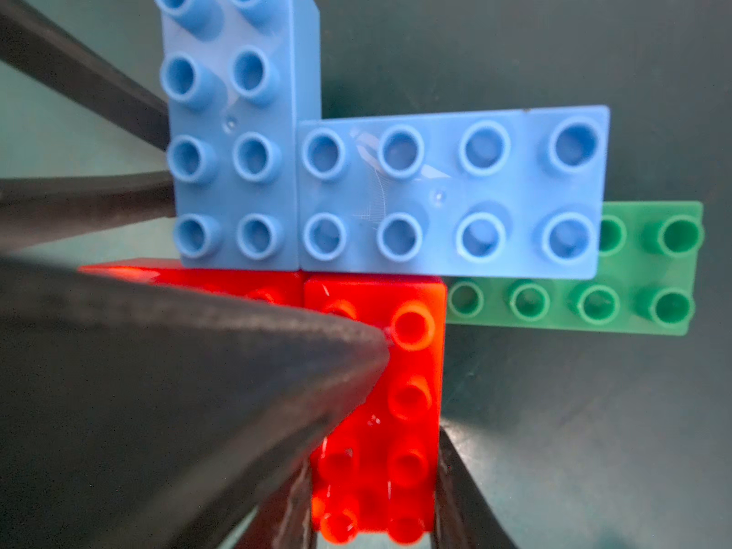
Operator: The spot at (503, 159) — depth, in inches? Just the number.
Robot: 2.5
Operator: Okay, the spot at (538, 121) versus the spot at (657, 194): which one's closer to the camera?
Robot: spot at (538, 121)
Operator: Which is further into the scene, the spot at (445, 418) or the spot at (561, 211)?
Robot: spot at (445, 418)
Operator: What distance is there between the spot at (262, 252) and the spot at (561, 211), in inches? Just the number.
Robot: 2.7
